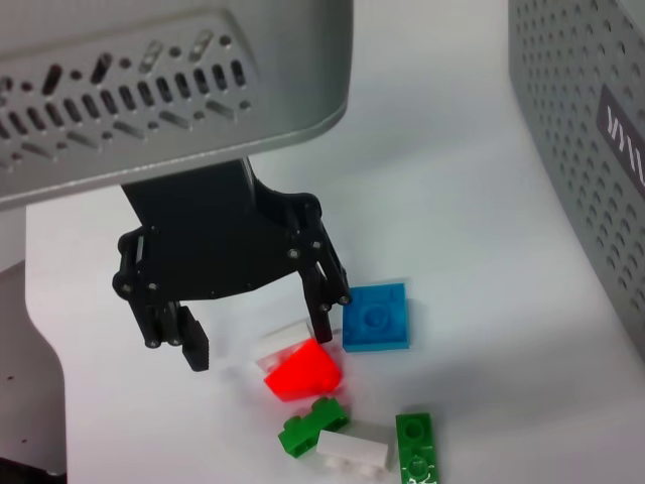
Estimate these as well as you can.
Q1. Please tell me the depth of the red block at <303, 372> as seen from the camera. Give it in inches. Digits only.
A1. 11.4

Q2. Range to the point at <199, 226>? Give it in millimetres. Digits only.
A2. 211

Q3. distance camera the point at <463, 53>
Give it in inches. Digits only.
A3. 14.7

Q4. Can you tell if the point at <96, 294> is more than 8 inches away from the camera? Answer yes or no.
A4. Yes.

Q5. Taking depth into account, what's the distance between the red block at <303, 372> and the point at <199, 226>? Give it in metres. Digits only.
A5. 0.108

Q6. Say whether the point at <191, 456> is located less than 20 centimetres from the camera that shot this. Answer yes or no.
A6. No.

